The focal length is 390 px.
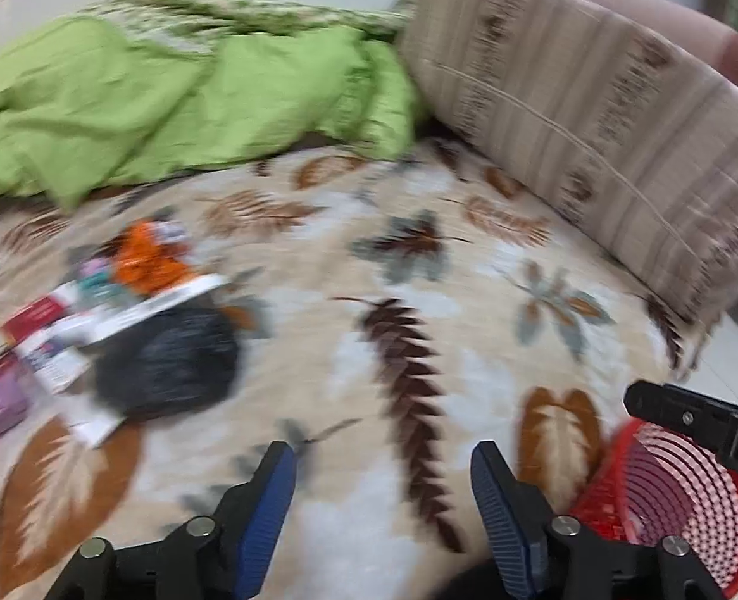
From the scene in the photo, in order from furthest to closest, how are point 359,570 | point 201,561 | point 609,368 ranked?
point 609,368 > point 359,570 > point 201,561

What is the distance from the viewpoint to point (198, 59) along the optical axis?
0.535 meters

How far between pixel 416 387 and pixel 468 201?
1.273ft

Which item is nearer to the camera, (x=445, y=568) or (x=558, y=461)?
(x=445, y=568)

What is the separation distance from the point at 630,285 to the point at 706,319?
13.3cm

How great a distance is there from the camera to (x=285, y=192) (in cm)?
53.8

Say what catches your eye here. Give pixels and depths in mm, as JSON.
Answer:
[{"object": "bed", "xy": [449, 282], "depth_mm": 404}]

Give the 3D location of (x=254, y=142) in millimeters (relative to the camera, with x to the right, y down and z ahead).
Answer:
(-195, -274, 609)

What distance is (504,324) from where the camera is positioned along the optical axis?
14.16 inches

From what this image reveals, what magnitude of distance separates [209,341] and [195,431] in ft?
0.210

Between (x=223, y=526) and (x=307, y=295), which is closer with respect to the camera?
(x=223, y=526)

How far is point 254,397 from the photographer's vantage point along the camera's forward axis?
27.0 cm

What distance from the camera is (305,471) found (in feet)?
0.746

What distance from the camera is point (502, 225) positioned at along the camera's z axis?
542 millimetres

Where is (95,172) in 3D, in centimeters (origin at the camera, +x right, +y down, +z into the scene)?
(-41.8, -21.0, 46.6)

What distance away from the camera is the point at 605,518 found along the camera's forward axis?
22.0 cm

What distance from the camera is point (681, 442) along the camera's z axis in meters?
0.291

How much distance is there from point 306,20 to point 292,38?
0.279ft
